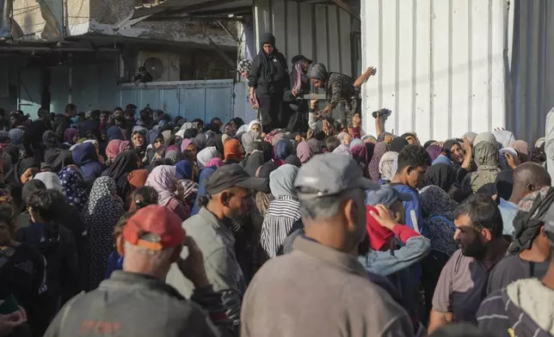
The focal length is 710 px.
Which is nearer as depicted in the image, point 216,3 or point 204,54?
point 216,3

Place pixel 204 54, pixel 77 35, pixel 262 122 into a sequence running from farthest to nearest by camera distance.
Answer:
pixel 204 54, pixel 77 35, pixel 262 122

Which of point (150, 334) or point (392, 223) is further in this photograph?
point (392, 223)

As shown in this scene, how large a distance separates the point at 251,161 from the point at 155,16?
7.97 metres

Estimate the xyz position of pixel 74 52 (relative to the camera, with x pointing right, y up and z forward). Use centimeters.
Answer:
(-623, 359, 2183)

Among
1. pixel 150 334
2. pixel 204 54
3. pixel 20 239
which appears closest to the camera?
pixel 150 334

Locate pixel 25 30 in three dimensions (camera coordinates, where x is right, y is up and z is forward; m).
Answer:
(-7.16, 3.93, 20.20)

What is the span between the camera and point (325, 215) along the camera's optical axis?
2.23 metres

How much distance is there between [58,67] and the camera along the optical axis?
925 inches

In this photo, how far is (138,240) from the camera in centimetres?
237

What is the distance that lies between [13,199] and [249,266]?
217 cm

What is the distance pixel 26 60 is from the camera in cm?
2423

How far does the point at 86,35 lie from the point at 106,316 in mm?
17654

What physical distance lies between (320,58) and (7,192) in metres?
9.10

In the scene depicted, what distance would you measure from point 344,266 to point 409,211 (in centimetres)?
243

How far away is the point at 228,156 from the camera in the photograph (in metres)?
7.68

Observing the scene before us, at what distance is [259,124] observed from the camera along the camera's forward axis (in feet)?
33.7

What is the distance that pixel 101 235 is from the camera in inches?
213

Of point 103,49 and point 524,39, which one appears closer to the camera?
point 524,39

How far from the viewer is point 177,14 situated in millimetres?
14195

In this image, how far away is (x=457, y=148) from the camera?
768 centimetres

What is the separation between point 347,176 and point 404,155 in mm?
2639

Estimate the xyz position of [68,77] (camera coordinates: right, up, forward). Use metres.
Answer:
(-6.80, 2.96, 23.14)
